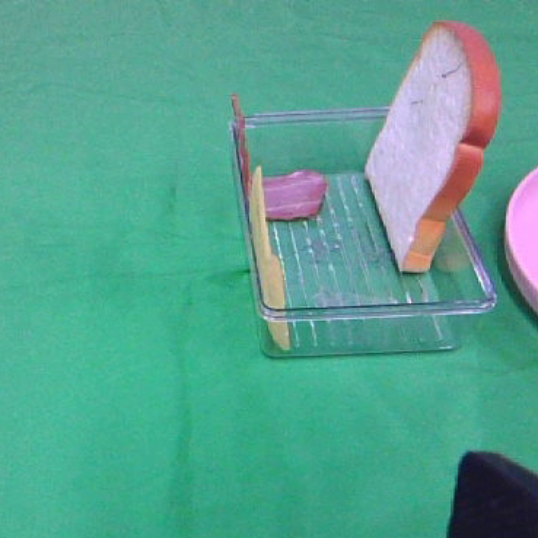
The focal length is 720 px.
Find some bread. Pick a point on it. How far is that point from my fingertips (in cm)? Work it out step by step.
Where the fingertips would meet: at (163, 506), depth ≈ 12.1 cm
Bread: at (426, 153), depth ≈ 44.6 cm
Ahead = object depth - fingertip depth = 44.6 - 12.1 = 32.5 cm
Right of the fingertips ≈ 16.2 cm
Down from the fingertips ≈ -13.3 cm
Total distance = sqrt(ahead^2 + right^2 + down^2) = sqrt(32.5^2 + 16.2^2 + (-13.3)^2) = 38.7 cm
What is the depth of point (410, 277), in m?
0.479
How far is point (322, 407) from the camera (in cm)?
41.6
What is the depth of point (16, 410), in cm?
42.1
